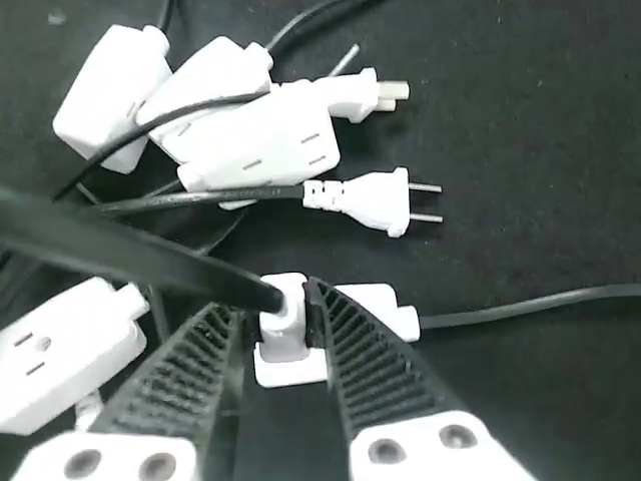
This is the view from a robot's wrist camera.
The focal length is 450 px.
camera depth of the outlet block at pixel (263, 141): 15.1 centimetres.
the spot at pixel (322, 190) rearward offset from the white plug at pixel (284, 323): 4.1 centimetres.
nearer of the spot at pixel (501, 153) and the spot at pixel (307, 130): The spot at pixel (307, 130).
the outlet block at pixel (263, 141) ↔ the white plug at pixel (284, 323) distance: 6.3 centimetres.
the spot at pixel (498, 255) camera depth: 16.9 centimetres.
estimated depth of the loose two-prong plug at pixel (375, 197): 16.1 centimetres.
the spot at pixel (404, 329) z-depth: 15.1 centimetres.
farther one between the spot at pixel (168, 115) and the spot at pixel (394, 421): The spot at pixel (168, 115).
